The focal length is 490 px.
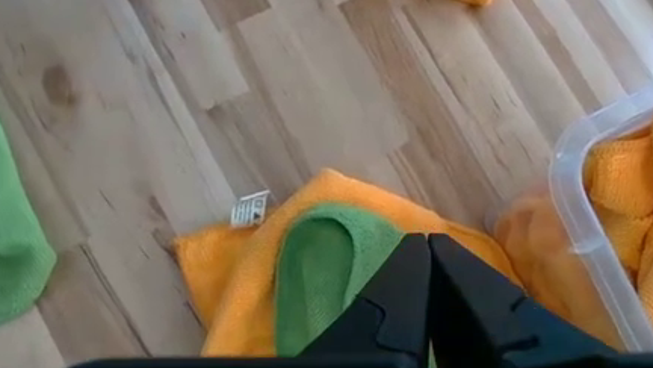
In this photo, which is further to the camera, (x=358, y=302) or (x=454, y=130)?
(x=454, y=130)

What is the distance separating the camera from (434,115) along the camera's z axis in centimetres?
36.1

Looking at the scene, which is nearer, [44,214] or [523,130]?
[44,214]

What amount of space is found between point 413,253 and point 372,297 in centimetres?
2.1

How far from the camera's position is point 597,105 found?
0.372 meters

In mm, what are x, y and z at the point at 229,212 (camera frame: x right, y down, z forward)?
(-63, 19, 338)

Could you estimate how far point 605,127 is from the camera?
206 mm

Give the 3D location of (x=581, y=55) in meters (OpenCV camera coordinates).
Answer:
(0.211, -0.106, 0.380)

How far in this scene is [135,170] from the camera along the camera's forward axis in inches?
13.35

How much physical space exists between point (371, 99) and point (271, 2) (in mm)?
104

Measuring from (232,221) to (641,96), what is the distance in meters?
0.244

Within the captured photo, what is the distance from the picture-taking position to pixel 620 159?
0.215 metres

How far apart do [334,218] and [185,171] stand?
11.6 centimetres

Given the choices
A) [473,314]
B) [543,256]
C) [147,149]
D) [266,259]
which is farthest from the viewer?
[147,149]

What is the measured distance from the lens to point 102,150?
1.116ft

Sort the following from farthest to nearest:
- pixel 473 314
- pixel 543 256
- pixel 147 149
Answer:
pixel 147 149 → pixel 543 256 → pixel 473 314

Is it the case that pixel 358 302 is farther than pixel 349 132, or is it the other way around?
pixel 349 132

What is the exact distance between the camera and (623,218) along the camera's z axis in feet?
0.759

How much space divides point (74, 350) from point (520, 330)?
319 millimetres

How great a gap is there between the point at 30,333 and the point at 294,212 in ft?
0.564

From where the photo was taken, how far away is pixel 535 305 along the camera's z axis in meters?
0.069

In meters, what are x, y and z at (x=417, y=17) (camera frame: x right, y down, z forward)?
(0.072, -0.131, 0.376)

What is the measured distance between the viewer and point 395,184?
0.349 meters
